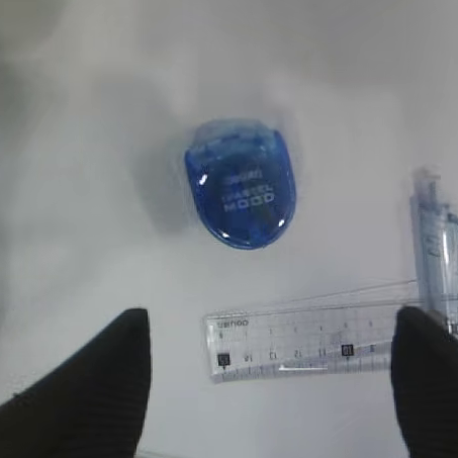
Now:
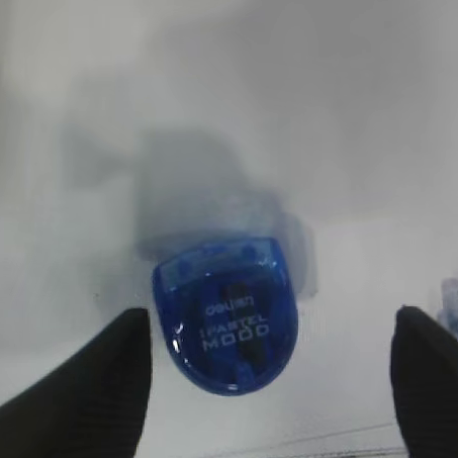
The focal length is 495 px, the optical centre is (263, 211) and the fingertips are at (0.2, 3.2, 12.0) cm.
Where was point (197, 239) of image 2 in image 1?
[217, 128]
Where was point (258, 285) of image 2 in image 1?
[265, 163]
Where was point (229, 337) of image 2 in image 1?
[243, 202]
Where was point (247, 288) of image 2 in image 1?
[256, 164]
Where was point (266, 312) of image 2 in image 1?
[272, 184]
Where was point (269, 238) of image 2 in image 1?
[272, 130]
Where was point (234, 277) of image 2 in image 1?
[246, 157]
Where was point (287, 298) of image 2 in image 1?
[288, 175]
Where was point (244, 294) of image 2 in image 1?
[254, 168]
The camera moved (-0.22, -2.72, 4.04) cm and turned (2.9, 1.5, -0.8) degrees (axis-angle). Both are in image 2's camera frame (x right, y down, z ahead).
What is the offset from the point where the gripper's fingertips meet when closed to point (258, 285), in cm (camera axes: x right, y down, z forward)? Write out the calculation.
Same point in image 1: (265, 163)
Lens distortion: small
Without the rotation = (265, 163) rotated by (-2.9, -1.5, 0.8) degrees = (253, 188)
Parallax in y = 188 - 285 = -97 px
Pixels from centre = 188 - 211 = -23 px
Depth = (focal length * move down - pixels from centre * move ahead) / parallax = (495 * (-2.72) - (-23) * 4.04) / (-97) = (-1346.4 - (-92.92)) / (-97) = -1253.48 / (-97) = 12.9 cm
Right of the camera = (x - centre x) * depth / focal length = (258 - 263) * 12.9 / 495 = -0.1 cm
Down from the camera = (y - centre y) * depth / focal length = (285 - 211) * 12.9 / 495 = 1.9 cm
From the fingertips = (right, down, depth) - fingertips = (-0.1, 1.9, 12.9) - (0.2, 3.2, 12.0) = (-0.3, -1.3, 0.9) cm
Between the fingers? maybe
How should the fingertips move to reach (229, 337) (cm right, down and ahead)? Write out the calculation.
Same point in image 1: (243, 202)
Lens distortion: small
Without the rotation = (243, 202) rotated by (-2.9, -1.5, 0.8) degrees = (230, 227)
Parallax in y = 227 - 337 = -110 px
Pixels from centre = 227 - 211 = 16 px
Depth = (focal length * move down - pixels from centre * move ahead) / parallax = (495 * (-2.72) - 16 * 4.04) / (-110) = (-1346.4 - 64.64) / (-110) = -1411.04 / (-110) = 12.8 cm
Right of the camera = (x - centre x) * depth / focal length = (229 - 263) * 12.8 / 495 = -0.9 cm
Down from the camera = (y - centre y) * depth / focal length = (337 - 211) * 12.8 / 495 = 3.3 cm
From the fingertips = (right, down, depth) - fingertips = (-0.9, 3.3, 12.8) - (0.2, 3.2, 12.0) = (-1.1, 0.1, 0.8) cm
Between the fingers? maybe
